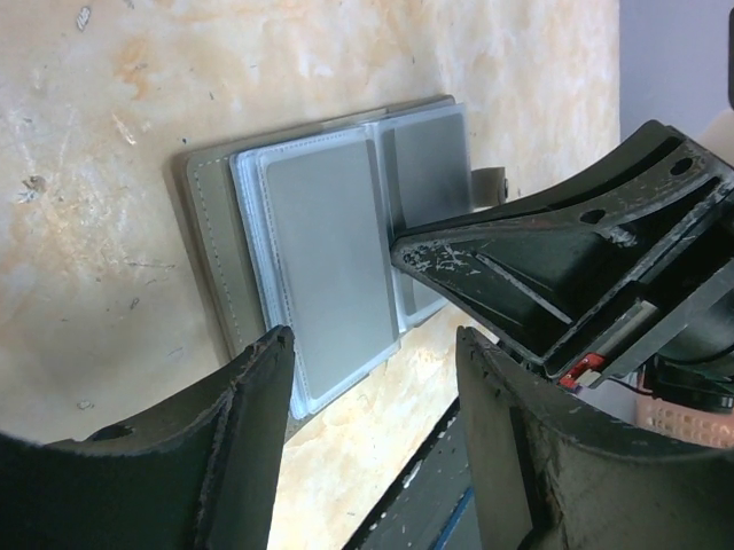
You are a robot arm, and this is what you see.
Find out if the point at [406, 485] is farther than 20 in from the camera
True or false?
False
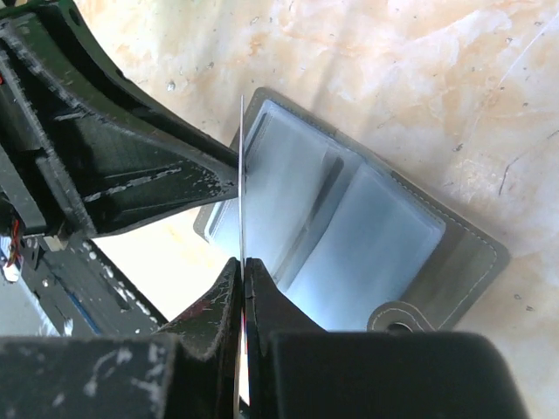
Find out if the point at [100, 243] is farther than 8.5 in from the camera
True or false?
True
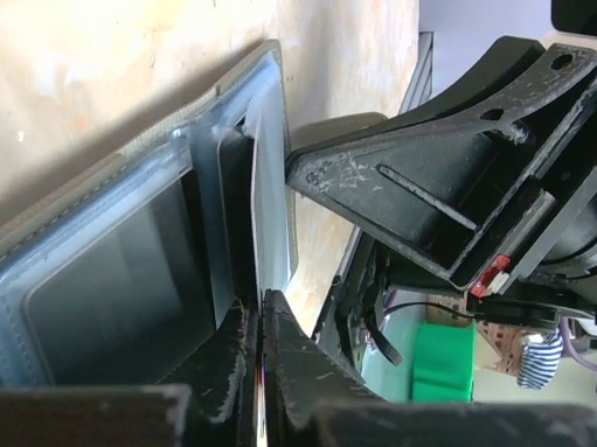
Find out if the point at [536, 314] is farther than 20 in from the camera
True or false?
False
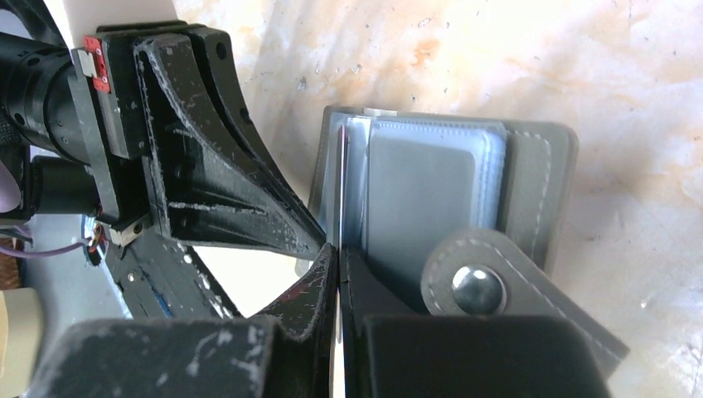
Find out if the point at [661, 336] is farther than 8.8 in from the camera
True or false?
False
